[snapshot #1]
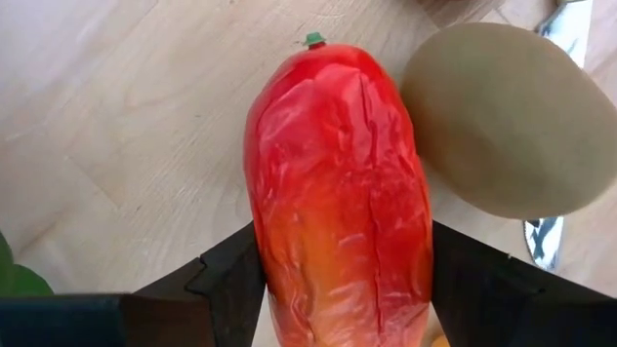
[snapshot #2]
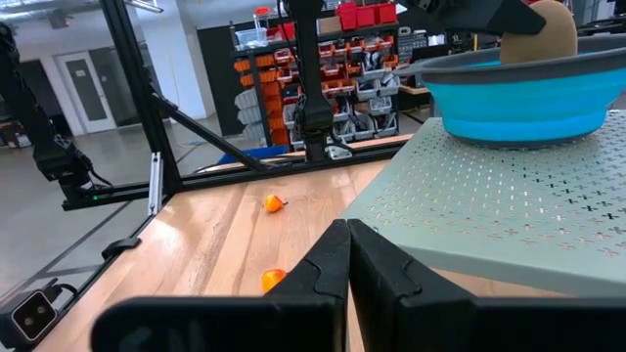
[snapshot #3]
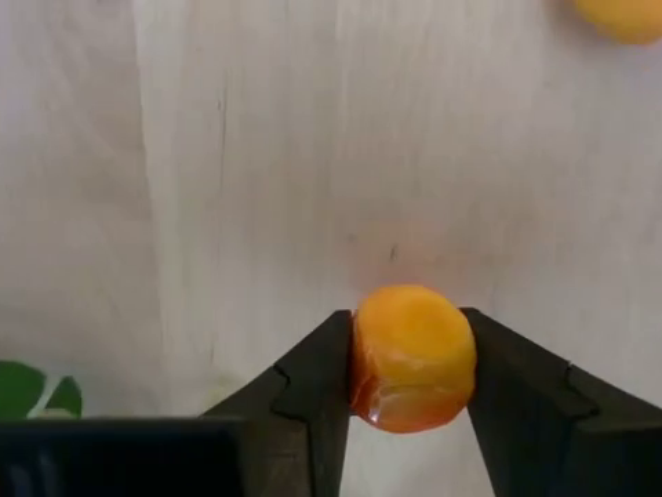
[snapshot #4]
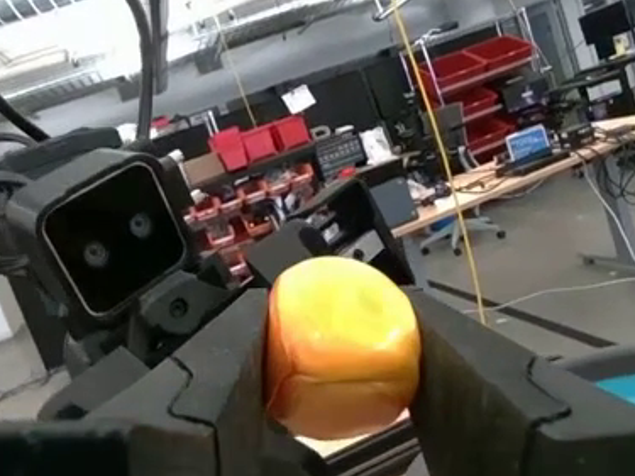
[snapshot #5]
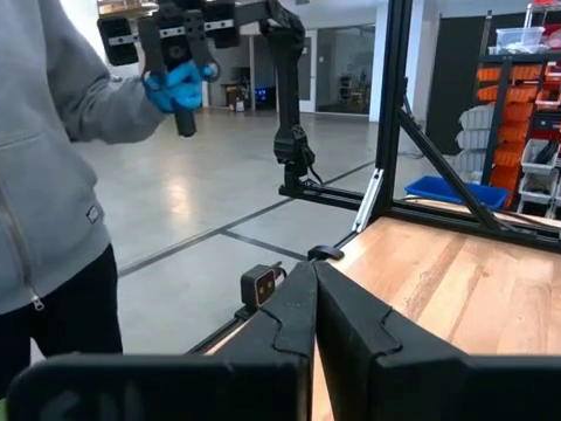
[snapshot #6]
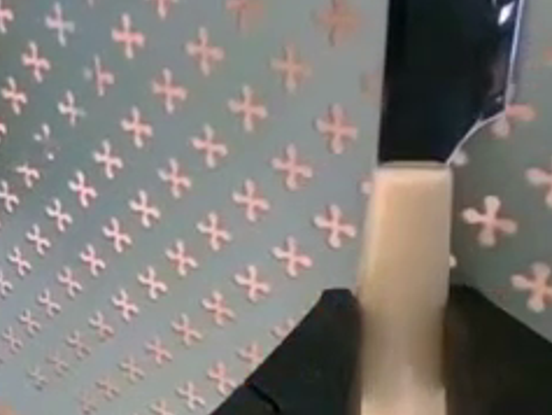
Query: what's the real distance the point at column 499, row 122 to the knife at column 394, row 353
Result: Estimated: 35 millimetres.
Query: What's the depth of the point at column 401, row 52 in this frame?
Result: 92 millimetres or so.
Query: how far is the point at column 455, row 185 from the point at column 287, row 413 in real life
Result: It's about 41 millimetres.
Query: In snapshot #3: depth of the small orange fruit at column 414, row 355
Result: Roughly 83 millimetres from the viewpoint.
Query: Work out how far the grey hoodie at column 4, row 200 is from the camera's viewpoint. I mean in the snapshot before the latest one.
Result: I'd estimate 445 millimetres.
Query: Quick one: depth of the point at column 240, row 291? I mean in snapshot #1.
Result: It's about 74 millimetres away.
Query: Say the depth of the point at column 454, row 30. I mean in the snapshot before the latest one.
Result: Estimated at 3867 millimetres.
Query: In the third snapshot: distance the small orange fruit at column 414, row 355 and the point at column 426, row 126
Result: About 53 millimetres apart.
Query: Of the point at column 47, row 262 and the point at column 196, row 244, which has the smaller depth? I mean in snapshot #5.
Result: It looks like the point at column 47, row 262 is nearer.
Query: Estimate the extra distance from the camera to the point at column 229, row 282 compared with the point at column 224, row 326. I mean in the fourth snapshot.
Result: Estimated 121 millimetres.
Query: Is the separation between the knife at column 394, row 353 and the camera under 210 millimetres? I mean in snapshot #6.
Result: Yep.
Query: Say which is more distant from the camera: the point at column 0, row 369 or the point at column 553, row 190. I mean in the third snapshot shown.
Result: Probably the point at column 0, row 369.
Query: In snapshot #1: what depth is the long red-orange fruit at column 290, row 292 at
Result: It's roughly 79 millimetres from the lens.
